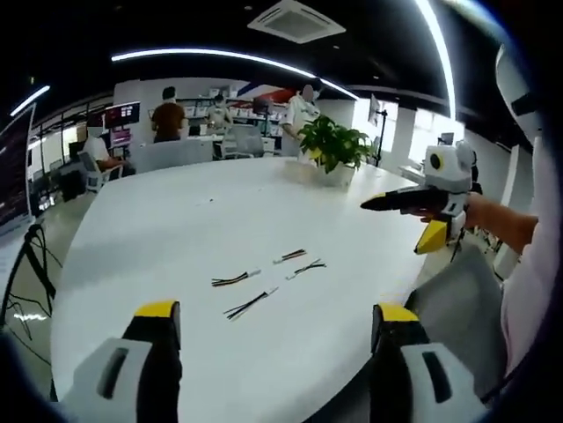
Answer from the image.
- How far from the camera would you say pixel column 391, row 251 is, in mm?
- 431 millimetres.
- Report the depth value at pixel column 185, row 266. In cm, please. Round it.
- 32 centimetres.
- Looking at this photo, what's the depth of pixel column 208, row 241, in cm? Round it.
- 40 centimetres.
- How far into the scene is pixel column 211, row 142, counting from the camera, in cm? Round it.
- 287 centimetres.
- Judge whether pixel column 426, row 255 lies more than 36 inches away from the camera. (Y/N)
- N.
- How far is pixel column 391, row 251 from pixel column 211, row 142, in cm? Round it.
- 318 centimetres.
